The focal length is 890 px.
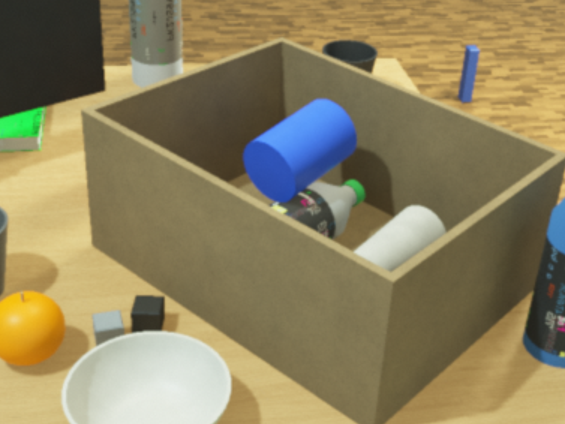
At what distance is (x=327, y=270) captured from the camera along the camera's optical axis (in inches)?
29.70

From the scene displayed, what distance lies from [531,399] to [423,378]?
0.347 ft

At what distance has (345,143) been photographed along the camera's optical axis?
98.8 centimetres

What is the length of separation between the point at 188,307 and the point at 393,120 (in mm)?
318

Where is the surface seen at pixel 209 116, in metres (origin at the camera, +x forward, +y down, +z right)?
(1.060, -0.113, -0.086)

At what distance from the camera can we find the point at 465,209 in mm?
1004

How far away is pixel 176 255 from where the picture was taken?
0.907m

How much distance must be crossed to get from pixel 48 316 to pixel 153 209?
147 mm

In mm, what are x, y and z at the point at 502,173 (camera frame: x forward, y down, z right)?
(948, -42, 237)

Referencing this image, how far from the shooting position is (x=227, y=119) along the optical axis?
108.7 cm

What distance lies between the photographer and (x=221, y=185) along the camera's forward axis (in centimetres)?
81.5

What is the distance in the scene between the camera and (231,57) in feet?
3.457

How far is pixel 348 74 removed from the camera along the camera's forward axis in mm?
1048

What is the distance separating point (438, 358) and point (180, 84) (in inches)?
16.35
